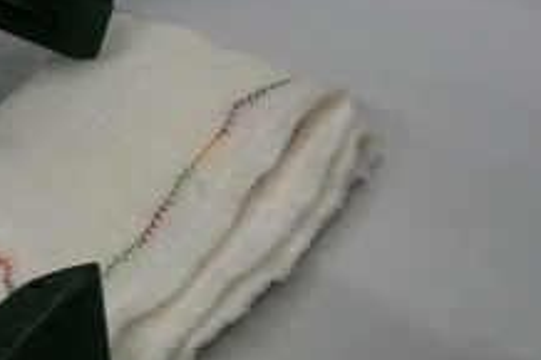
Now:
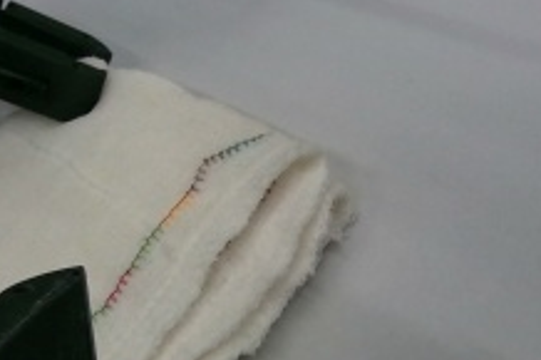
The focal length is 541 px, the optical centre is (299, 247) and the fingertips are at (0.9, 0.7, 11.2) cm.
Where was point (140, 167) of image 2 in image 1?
[172, 113]
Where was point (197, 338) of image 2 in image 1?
[230, 265]
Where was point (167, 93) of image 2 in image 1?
[195, 43]
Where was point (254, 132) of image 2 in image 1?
[280, 77]
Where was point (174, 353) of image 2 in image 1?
[209, 278]
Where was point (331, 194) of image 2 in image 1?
[356, 131]
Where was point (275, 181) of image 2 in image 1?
[302, 121]
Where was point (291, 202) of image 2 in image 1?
[318, 138]
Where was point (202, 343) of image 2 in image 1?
[234, 269]
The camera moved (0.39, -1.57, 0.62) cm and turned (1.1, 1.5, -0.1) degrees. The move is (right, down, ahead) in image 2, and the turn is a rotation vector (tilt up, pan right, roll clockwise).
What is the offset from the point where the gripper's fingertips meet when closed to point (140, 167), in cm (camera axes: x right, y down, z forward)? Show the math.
Match in image 1: (172, 113)
Lens distortion: small
Without the rotation = (172, 113) rotated by (-1.1, -1.5, 0.1) degrees = (158, 123)
Shift in y = 123 − 167 = -44 px
Pixels from centre = 123 − 247 = -124 px
Depth = (focal length × move down − pixels from centre × move ahead) ÷ shift = (541 × (-1.57) − (-124) × 0.62) ÷ (-44) = (-849.37 − (-76.88)) ÷ (-44) = -772.49 ÷ (-44) = 17.6 cm
Right of the camera = (x − centre x) × depth ÷ focal length = (140 − 299) × 17.6 ÷ 541 = -5.2 cm
Down from the camera = (y − centre y) × depth ÷ focal length = (167 − 247) × 17.6 ÷ 541 = -2.6 cm
Offset = (right, down, depth) − fingertips = (-5.2, -2.6, 17.6) − (0.9, 0.7, 11.2) = (-6.1, -3.3, 6.4) cm
Between the fingers? no
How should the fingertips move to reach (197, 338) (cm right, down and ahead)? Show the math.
Match in image 1: (230, 265)
Lens distortion: small
Without the rotation = (230, 265) rotated by (-1.1, -1.5, 0.1) degrees = (215, 275)
Shift in y = 275 − 338 = -63 px
Pixels from centre = 275 − 247 = 28 px
Depth = (focal length × move down − pixels from centre × move ahead) ÷ shift = (541 × (-1.57) − 28 × 0.62) ÷ (-63) = (-849.37 − 17.36) ÷ (-63) = -866.73 ÷ (-63) = 13.8 cm
Right of the camera = (x − centre x) × depth ÷ focal length = (197 − 299) × 13.8 ÷ 541 = -2.6 cm
Down from the camera = (y − centre y) × depth ÷ focal length = (338 − 247) × 13.8 ÷ 541 = 2.3 cm
Offset = (right, down, depth) − fingertips = (-2.6, 2.3, 13.8) − (0.9, 0.7, 11.2) = (-3.5, 1.6, 2.6) cm
Between the fingers? no
